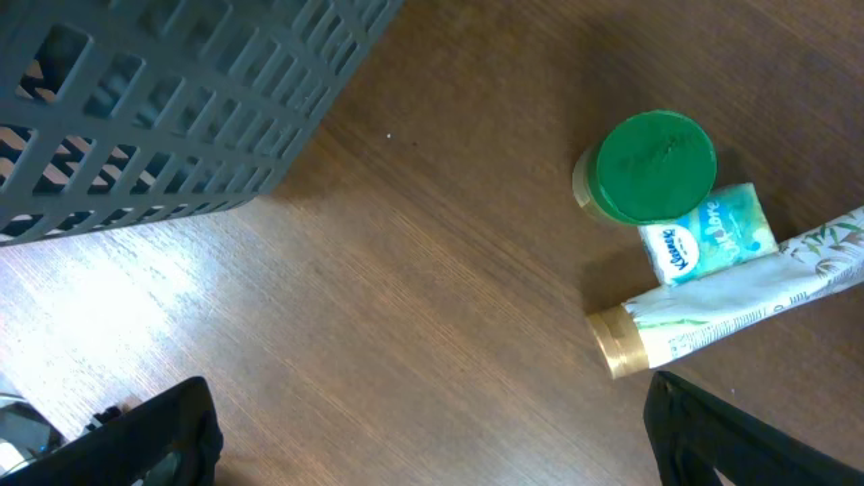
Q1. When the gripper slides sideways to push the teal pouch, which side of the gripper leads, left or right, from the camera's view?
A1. right

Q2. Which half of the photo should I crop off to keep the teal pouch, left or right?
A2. left

